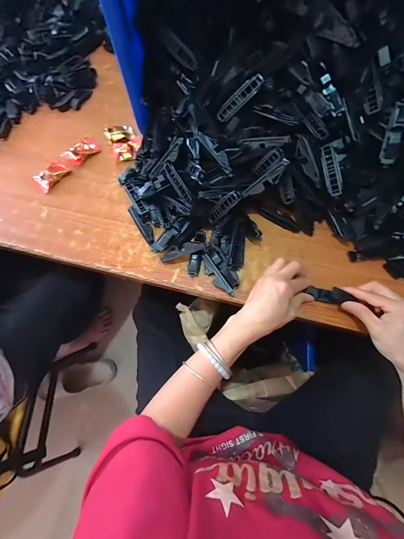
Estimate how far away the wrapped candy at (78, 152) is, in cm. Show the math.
Edge pixels: (66, 161), (95, 142)
True size ≈ 6.6 cm
Apparent size = √((95 − 66)² + (161 − 142)²) = 35 px
Focal length ≈ 240 px
Distance from the camera = focal length × true size / apparent size = 240 × 6.6 / 35 = 45.3 cm
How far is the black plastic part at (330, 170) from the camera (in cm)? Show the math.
Edge pixels: (326, 144), (337, 196)
True size ≈ 7.8 cm
Apparent size = √((337 − 326)² + (196 − 144)²) = 53 px
Distance from the camera = focal length × true size / apparent size = 240 × 7.8 / 53 = 35.3 cm
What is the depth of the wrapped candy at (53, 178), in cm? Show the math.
Edge pixels: (38, 186), (65, 163)
True size ≈ 6.5 cm
Apparent size = √((65 − 38)² + (186 − 163)²) = 35 px
Distance from the camera = focal length × true size / apparent size = 240 × 6.5 / 35 = 44.6 cm
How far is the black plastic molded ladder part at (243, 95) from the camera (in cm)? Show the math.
Edge pixels: (218, 119), (262, 75)
True size ≈ 9.1 cm
Apparent size = √((262 − 218)² + (119 − 75)²) = 62 px
Distance from the camera = focal length × true size / apparent size = 240 × 9.1 / 62 = 35.2 cm
